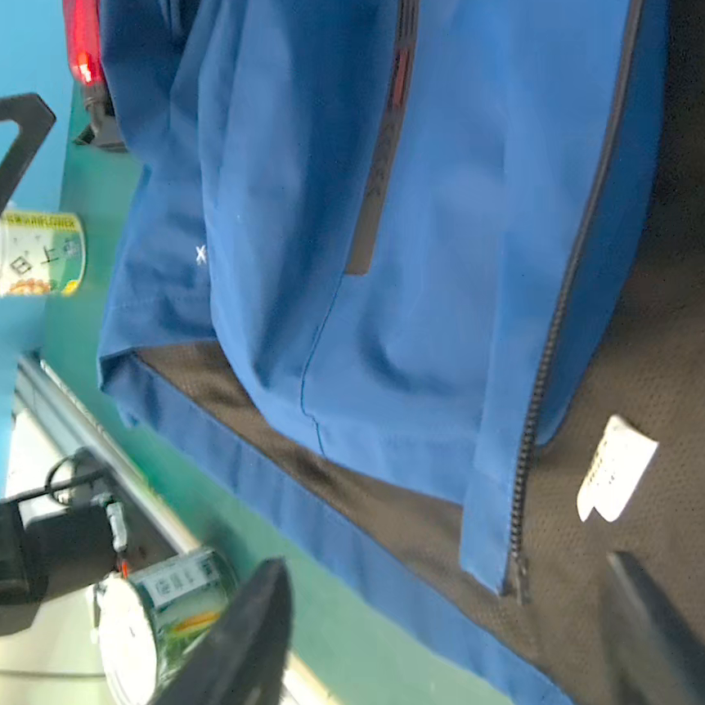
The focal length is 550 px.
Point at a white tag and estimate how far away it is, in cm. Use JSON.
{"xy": [612, 470], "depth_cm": 20.1}
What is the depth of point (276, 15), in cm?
24.2
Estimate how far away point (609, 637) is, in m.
0.08
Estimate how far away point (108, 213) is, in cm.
54.4
